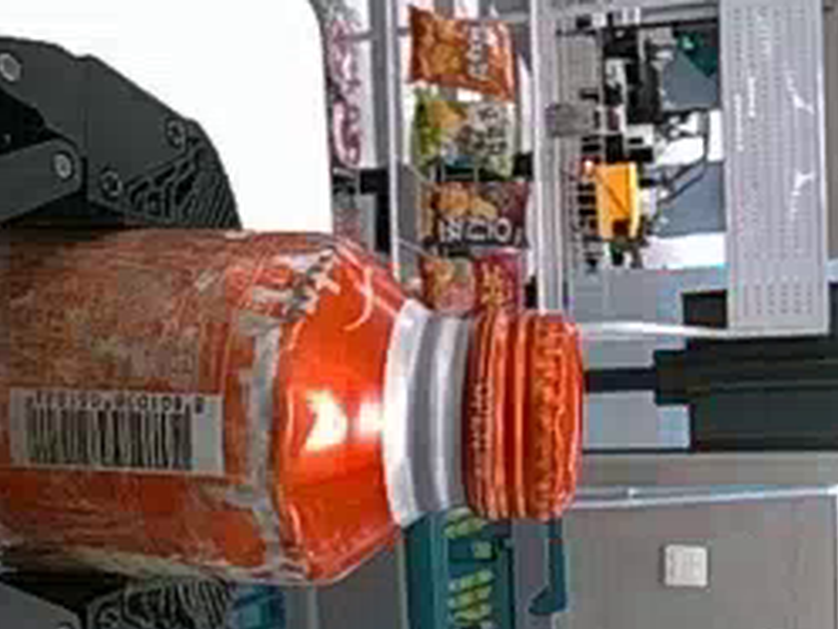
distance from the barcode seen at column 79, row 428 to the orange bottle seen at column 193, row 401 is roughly 2.2 cm
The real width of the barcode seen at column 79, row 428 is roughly 1.2 cm.
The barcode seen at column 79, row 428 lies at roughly 11.8 cm from the camera.
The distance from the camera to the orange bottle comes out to 11.4 cm.
